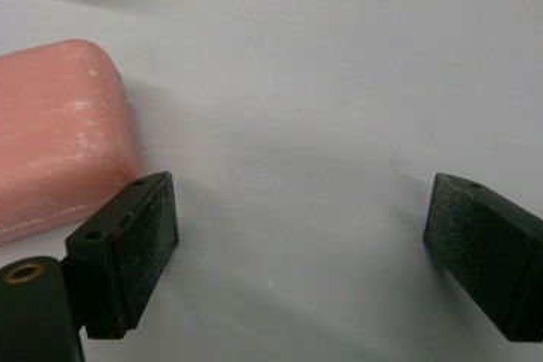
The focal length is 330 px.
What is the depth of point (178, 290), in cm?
9.5
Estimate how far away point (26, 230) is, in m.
0.09
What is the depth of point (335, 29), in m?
0.15
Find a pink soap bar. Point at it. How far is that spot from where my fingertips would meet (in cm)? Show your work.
Where the fingertips would meet: at (299, 199), depth ≈ 11.2 cm
Pink soap bar: at (47, 154), depth ≈ 8.2 cm
Ahead = object depth - fingertip depth = 8.2 - 11.2 = -3.0 cm
Right of the fingertips ≈ -6.6 cm
Down from the fingertips ≈ -1.3 cm
Distance = √(ahead² + right² + down²) = √((-3.0)² + (-6.6)² + (-1.3)²) = 7.4 cm
